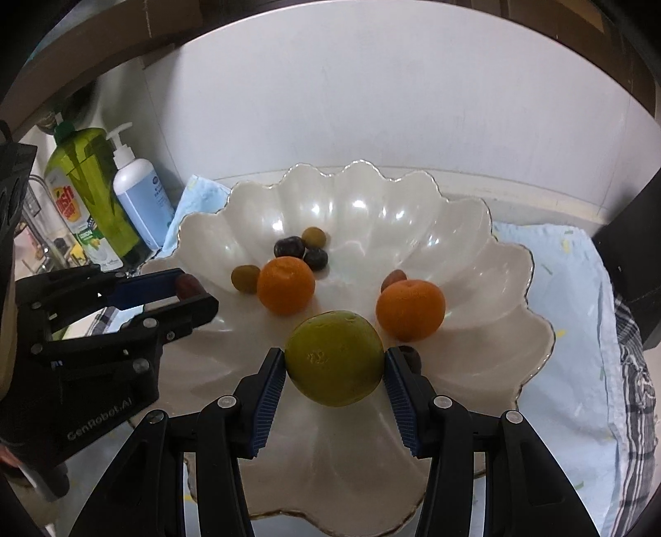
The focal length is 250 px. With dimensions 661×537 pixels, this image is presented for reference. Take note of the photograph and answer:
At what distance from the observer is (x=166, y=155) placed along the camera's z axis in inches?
9.89

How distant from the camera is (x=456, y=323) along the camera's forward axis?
6.42 inches

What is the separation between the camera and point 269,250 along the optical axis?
0.243 metres

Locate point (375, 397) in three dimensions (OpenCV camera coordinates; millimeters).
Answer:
(26, 72, 150)

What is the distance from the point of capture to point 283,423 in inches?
5.48

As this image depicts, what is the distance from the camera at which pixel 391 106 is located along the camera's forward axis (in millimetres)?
194

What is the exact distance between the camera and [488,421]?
67 millimetres

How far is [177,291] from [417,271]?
0.599 ft

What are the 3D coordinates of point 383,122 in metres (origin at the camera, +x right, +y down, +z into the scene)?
(0.048, -0.158, 0.209)

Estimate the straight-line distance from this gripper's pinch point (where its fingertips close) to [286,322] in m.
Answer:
0.078

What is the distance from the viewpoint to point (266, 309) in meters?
0.205

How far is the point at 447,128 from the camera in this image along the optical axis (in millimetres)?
199

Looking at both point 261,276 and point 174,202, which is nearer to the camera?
point 261,276

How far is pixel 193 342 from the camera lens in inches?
6.80

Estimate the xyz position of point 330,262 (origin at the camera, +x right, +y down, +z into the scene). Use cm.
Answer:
(-0.3, -1.9, 23.2)

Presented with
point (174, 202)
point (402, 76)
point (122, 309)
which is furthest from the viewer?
point (174, 202)

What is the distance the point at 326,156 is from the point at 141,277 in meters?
0.212

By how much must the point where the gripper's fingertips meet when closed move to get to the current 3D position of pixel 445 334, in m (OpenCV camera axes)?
(0.077, -0.002, 0.034)

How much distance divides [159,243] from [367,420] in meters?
0.321

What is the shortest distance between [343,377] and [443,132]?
0.786ft

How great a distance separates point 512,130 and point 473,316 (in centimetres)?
20.2

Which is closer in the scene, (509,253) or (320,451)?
(320,451)

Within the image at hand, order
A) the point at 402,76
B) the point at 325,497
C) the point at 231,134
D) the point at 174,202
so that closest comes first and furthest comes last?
1. the point at 325,497
2. the point at 402,76
3. the point at 231,134
4. the point at 174,202

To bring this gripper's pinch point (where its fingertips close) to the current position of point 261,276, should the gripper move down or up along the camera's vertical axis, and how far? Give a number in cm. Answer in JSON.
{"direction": "up", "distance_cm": 4.2}

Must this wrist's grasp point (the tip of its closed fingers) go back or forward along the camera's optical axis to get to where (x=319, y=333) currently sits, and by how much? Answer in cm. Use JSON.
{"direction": "back", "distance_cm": 2.0}

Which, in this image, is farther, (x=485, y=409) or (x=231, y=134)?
(x=231, y=134)

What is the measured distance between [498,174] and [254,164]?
27.9 centimetres
